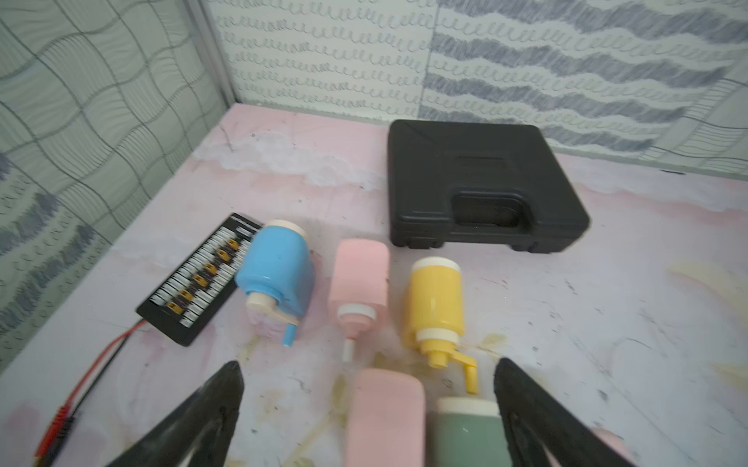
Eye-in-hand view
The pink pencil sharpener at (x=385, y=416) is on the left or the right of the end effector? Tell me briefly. right
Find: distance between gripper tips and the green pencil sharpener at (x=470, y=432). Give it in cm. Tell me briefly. It measures 12.9cm.
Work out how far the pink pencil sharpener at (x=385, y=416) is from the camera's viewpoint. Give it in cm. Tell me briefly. About 18.0cm from the camera.
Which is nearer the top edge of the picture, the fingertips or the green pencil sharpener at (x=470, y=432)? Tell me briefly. The fingertips are nearer the top of the picture than the green pencil sharpener at (x=470, y=432).
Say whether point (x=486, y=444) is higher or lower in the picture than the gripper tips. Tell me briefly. In the picture, point (x=486, y=444) appears lower than the gripper tips.
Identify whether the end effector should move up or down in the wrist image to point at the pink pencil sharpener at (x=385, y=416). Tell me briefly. It has to go down to point at the pink pencil sharpener at (x=385, y=416).
